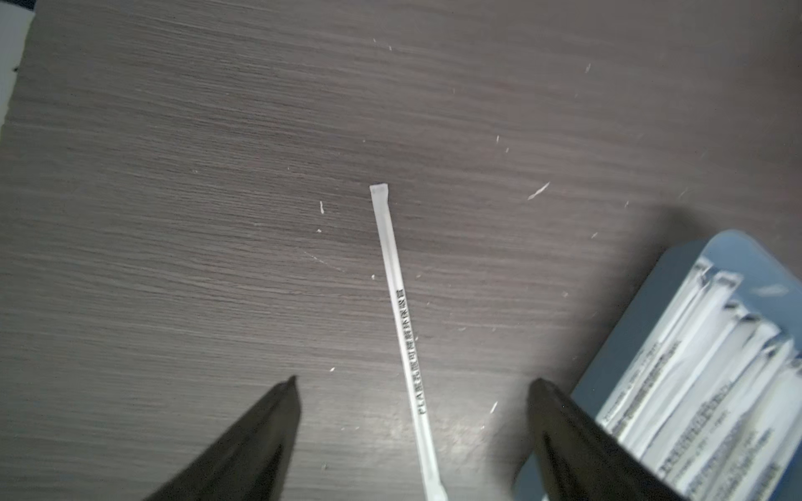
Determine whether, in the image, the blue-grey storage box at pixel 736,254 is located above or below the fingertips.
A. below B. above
B
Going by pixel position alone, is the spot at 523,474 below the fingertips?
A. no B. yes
B
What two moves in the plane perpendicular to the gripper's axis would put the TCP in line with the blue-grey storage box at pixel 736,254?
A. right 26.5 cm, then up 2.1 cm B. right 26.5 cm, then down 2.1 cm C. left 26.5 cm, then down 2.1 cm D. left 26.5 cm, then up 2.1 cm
B
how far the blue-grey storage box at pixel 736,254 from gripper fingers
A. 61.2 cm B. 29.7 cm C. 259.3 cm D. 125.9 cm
B
